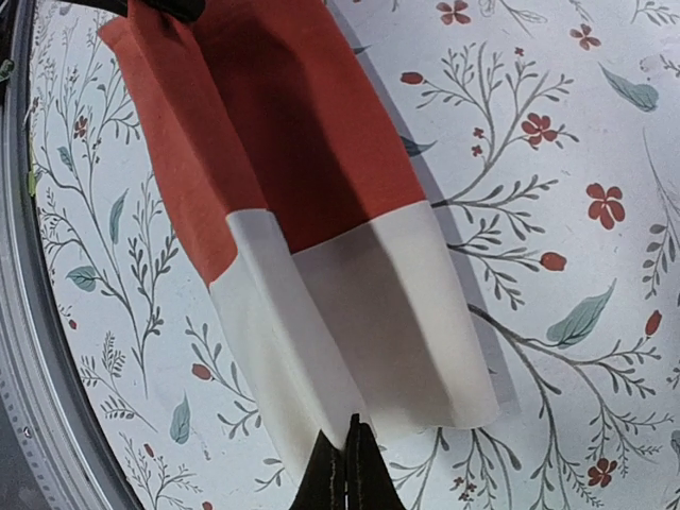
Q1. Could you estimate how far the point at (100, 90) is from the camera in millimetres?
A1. 172

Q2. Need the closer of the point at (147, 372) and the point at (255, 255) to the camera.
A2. point at (255, 255)

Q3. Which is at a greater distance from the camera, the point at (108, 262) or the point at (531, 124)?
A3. point at (108, 262)

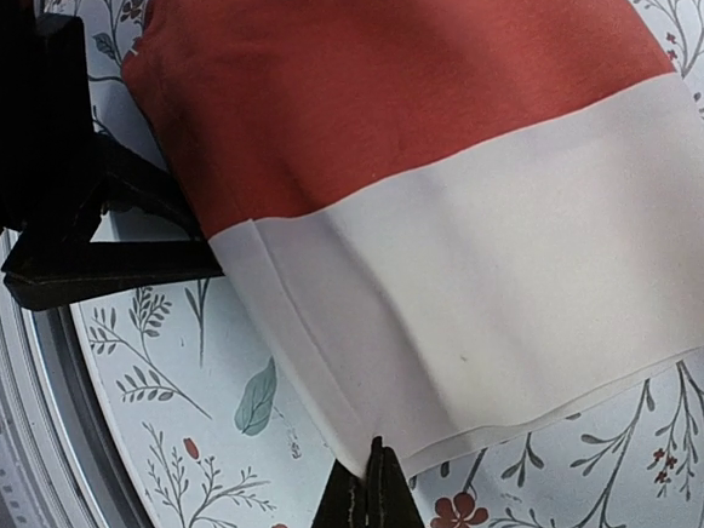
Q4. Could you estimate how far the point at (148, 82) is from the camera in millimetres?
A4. 140

